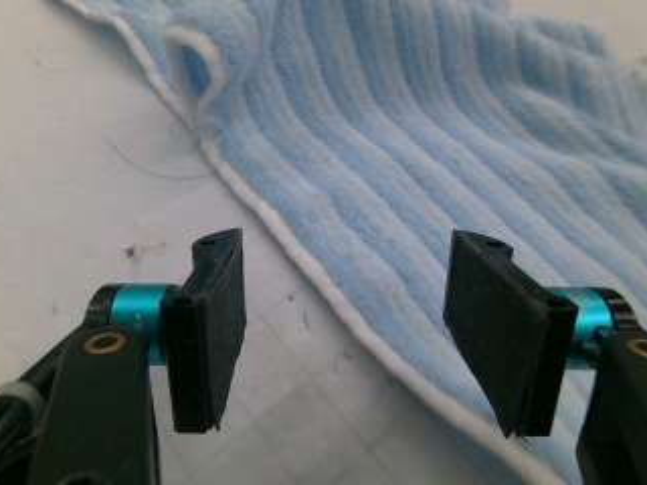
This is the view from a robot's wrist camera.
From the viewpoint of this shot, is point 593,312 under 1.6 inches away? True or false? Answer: false
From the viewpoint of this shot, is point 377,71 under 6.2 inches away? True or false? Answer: false
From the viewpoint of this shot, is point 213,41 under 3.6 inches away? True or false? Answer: false
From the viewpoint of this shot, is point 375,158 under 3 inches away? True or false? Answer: false
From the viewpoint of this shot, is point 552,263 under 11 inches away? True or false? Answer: true
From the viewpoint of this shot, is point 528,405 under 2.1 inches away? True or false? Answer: false
